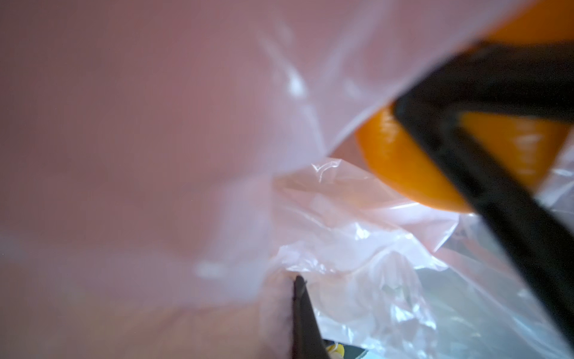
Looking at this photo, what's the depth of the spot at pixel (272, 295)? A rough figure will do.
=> 12 cm
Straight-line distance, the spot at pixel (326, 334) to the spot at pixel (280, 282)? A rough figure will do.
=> 4 cm
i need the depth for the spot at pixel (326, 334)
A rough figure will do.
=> 12 cm
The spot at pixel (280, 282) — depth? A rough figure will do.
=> 13 cm
